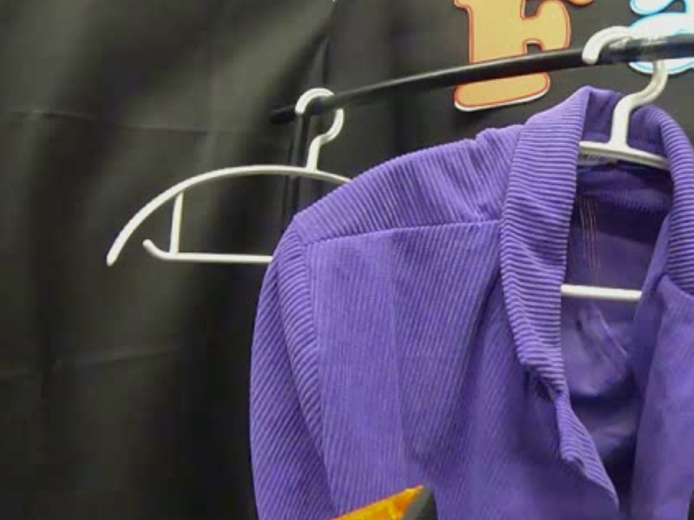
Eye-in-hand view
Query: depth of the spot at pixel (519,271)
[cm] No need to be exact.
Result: Approximately 26 centimeters
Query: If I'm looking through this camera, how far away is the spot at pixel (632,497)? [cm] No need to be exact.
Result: Approximately 28 centimeters
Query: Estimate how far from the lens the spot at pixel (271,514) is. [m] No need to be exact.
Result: Approximately 0.28 meters
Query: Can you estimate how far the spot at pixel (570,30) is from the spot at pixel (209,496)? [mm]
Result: Approximately 1123 millimeters
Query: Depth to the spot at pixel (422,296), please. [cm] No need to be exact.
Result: Approximately 29 centimeters
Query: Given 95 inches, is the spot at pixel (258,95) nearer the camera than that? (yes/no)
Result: Yes
